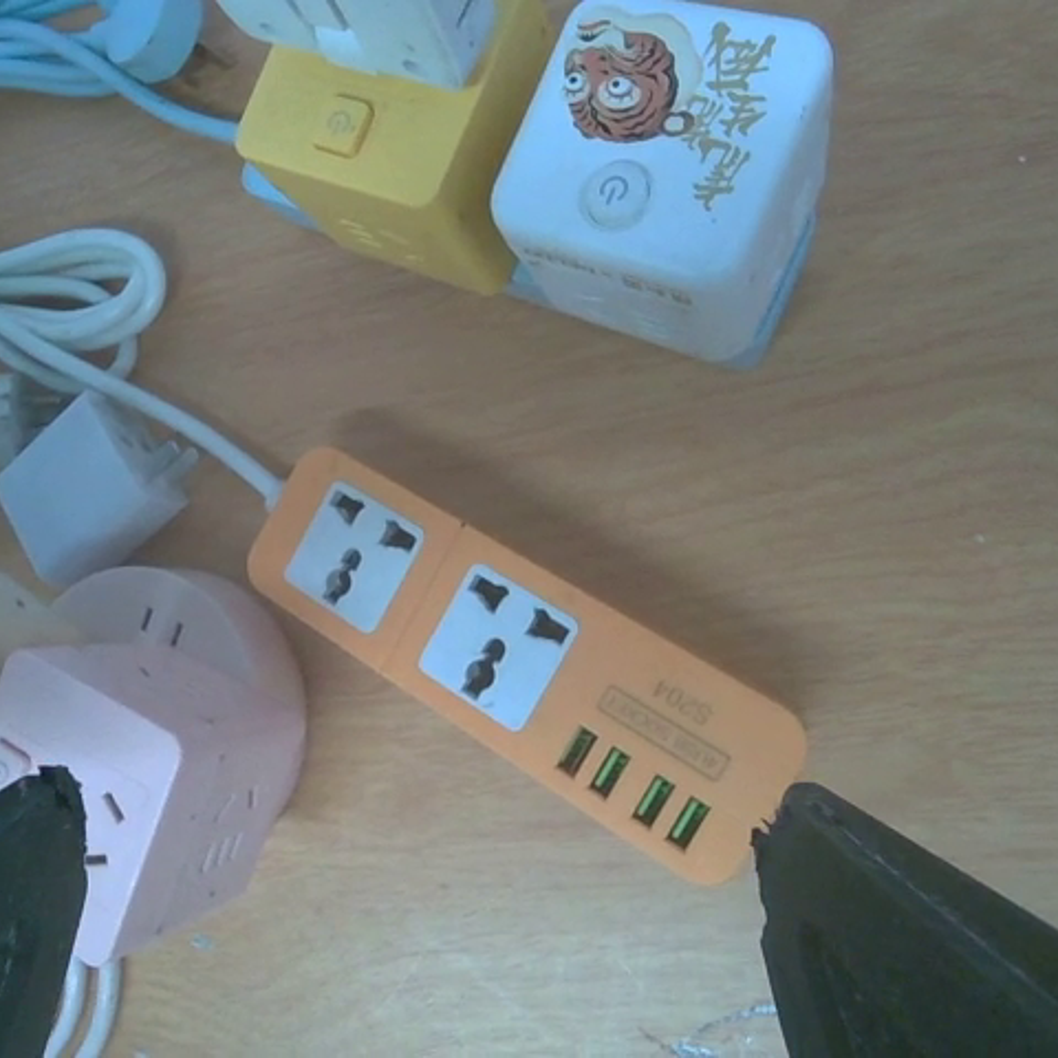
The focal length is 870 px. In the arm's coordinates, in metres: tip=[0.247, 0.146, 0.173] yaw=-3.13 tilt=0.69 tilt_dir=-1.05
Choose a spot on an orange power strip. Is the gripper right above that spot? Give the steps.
Orange power strip: pixel (651, 739)
Where the gripper would land: (621, 726)
Offset right in the picture ~ 0.008 m
Offset up in the picture ~ -0.003 m
Picture right, in the arm's axes = (cos(yaw), sin(yaw)) = (cos(-3.13), sin(-3.13)) = (-1.000, -0.012)
Picture up, in the arm's axes = (-sin(yaw), cos(yaw)) = (0.012, -1.000)
Move = offset right * picture right + offset up * picture up = 0.008 * (-1.000, -0.012) + (-0.003) * (0.012, -1.000) = (-0.008, 0.003) m
New position = tip + move = (0.247, 0.146) + (-0.008, 0.003) = (0.239, 0.149) m
Distance to move = sqrt((-0.008)**2 + 0.003**2) = 0.009 m
Lined up (within 0.02 m)? 0.009 < 0.02, so yes
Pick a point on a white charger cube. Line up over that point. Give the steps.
White charger cube: pixel (660, 181)
Where the gripper would land: (621, 726)
Offset right in the picture ~ 0.021 m
Offset up in the picture ~ 0.111 m
Picture right, in the arm's axes = (cos(yaw), sin(yaw)) = (cos(-3.13), sin(-3.13)) = (-1.000, -0.012)
Picture up, in the arm's axes = (-sin(yaw), cos(yaw)) = (0.012, -1.000)
Move = offset right * picture right + offset up * picture up = 0.021 * (-1.000, -0.012) + 0.111 * (0.012, -1.000) = (-0.020, -0.111) m
New position = tip + move = (0.247, 0.146) + (-0.020, -0.111) = (0.227, 0.035) m
Distance to move = sqrt((-0.020)**2 + (-0.111)**2) = 0.113 m
Lined up to begin with (within 0.02 m)? 0.113 >= 0.02, so no
